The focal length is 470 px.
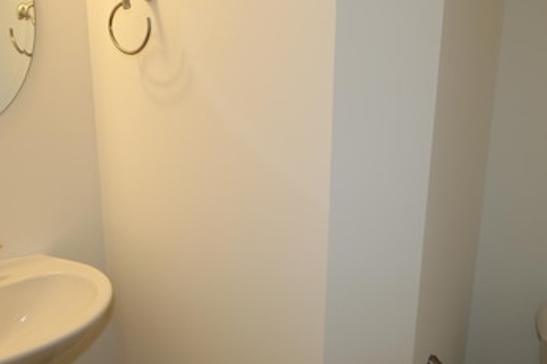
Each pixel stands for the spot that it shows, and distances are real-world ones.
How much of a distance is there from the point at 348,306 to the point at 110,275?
0.92 m

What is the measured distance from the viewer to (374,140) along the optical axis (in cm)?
100

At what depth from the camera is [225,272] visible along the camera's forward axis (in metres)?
1.25

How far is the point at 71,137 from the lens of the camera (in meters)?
1.48

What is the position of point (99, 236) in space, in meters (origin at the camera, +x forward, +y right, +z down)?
(1.60, -0.58, 0.18)

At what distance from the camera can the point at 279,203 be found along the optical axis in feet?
3.56

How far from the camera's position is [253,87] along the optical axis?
3.56ft

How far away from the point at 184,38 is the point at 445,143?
70cm

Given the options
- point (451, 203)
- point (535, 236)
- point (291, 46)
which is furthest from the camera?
point (535, 236)

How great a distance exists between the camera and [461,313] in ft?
4.80

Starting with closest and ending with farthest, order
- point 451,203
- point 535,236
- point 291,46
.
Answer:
point 291,46 < point 451,203 < point 535,236

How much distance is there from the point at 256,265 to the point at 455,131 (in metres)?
0.59

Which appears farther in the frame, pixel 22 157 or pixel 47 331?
pixel 22 157

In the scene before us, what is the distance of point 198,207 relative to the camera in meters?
1.27

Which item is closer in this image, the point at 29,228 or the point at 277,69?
the point at 277,69

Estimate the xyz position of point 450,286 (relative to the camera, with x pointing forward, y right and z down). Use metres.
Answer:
(1.30, 0.51, 0.30)

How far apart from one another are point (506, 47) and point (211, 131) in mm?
915

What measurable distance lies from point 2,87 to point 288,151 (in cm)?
82

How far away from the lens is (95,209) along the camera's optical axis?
61.9 inches

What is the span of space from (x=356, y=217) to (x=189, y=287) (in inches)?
23.1

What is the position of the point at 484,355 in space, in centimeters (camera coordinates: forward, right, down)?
(158, 74, 61)

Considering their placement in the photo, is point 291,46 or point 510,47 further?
point 510,47

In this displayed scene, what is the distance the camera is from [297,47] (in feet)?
3.23
